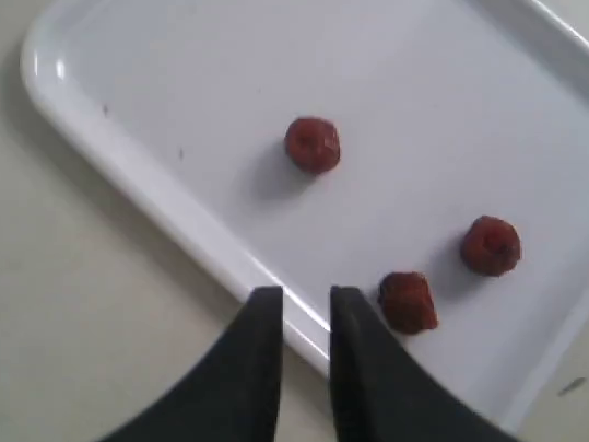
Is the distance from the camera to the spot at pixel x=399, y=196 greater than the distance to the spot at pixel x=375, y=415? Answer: Yes
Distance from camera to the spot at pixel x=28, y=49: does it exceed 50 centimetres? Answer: No
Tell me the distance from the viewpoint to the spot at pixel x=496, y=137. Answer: 25.2 centimetres
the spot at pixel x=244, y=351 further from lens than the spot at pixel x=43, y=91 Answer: No
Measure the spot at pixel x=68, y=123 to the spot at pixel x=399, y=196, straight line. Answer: 15.2 centimetres
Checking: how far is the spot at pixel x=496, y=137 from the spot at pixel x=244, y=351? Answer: 20.3 centimetres
